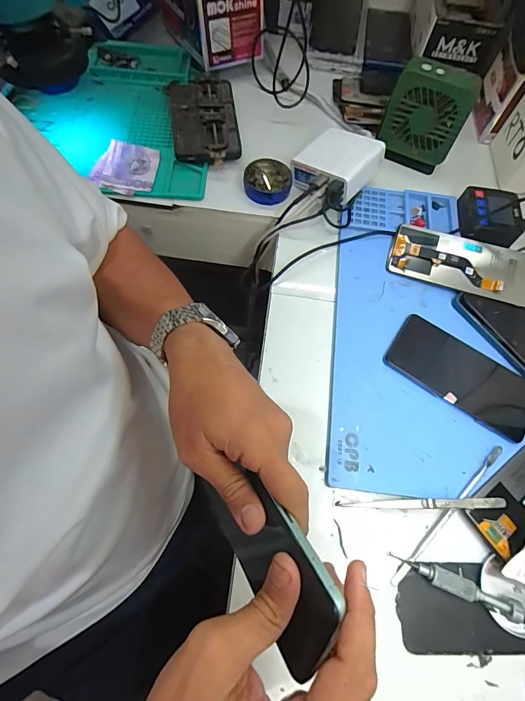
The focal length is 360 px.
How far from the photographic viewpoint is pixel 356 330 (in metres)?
0.398

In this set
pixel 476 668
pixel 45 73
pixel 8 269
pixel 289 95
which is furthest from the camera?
pixel 289 95

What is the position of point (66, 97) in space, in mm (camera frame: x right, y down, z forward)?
(-277, -358, 524)

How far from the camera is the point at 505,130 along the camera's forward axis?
19.42 inches

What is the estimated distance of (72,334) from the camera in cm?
26.0

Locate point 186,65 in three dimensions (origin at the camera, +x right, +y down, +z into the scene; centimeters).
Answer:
(-11.2, -42.2, 54.3)

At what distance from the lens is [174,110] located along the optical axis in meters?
0.502

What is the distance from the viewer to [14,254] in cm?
22.1

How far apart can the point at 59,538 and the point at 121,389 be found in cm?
11.9

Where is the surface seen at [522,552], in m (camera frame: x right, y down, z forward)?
(0.224, 0.174, 0.307)

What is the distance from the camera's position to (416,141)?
46.6 cm

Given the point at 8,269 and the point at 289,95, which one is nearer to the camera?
the point at 8,269

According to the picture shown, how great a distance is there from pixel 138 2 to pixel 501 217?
0.573m

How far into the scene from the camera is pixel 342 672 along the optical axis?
163 mm

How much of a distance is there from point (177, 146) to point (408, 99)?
28.9cm

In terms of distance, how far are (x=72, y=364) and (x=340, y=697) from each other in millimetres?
245

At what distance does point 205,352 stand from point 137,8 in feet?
1.858

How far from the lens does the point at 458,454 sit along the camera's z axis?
0.358 meters

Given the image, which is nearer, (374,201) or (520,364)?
(520,364)

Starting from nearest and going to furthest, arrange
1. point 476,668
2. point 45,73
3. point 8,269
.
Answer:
point 8,269
point 476,668
point 45,73

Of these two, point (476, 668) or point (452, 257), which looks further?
point (452, 257)

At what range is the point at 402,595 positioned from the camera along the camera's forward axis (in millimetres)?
317

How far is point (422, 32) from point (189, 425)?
0.664 metres
